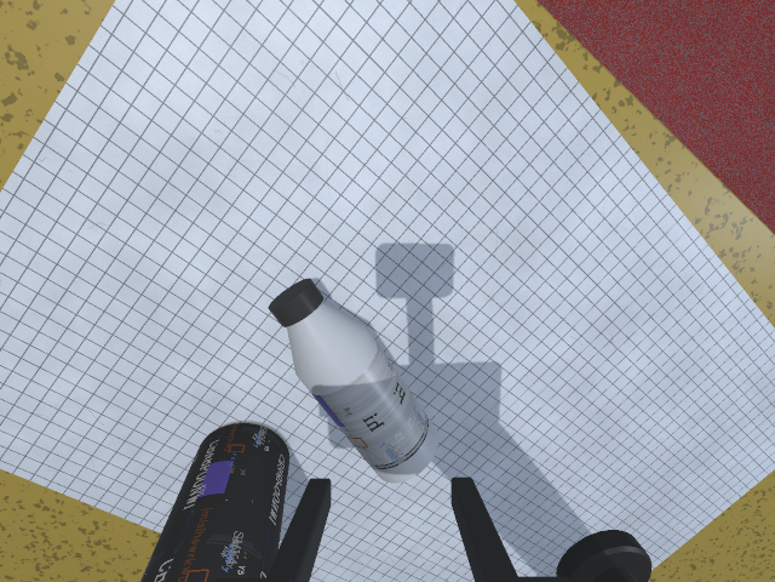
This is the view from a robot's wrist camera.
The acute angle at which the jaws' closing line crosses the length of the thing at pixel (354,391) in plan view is 60°.
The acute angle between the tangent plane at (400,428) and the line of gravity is 63°.
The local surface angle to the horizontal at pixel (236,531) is 90°.
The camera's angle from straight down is 21°.
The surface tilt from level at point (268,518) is 90°.
